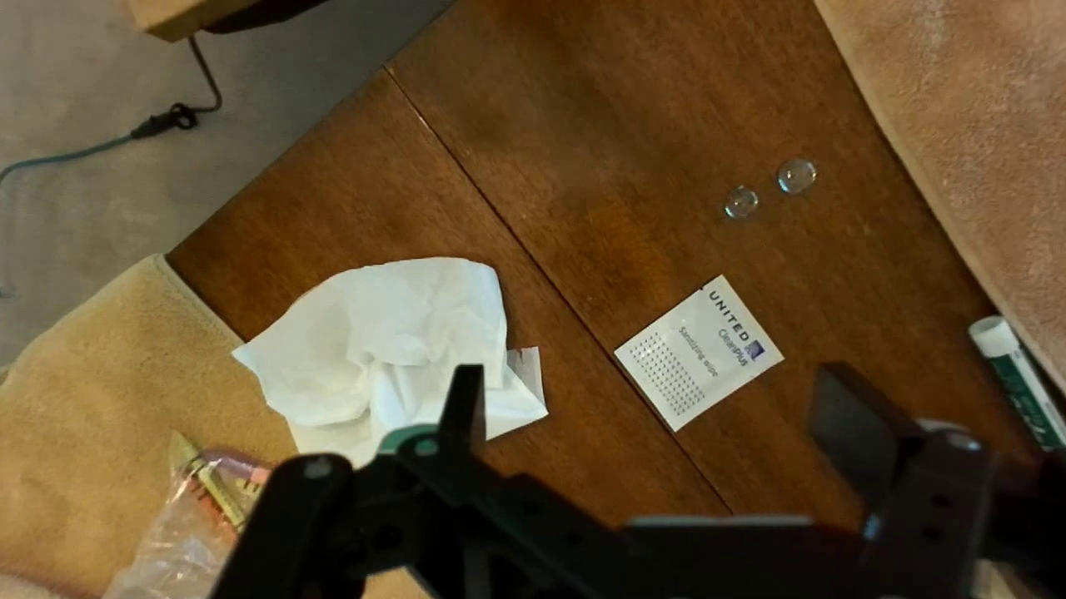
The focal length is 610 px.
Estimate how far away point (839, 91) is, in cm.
33.9
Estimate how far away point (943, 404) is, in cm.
35.7
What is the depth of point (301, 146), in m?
0.372
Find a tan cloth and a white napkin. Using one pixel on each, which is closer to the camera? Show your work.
Tan cloth: pixel (956, 61), depth ≈ 32.6 cm
White napkin: pixel (353, 360), depth ≈ 36.3 cm
Compare the depths: 32.6 < 36.3
Closer: tan cloth
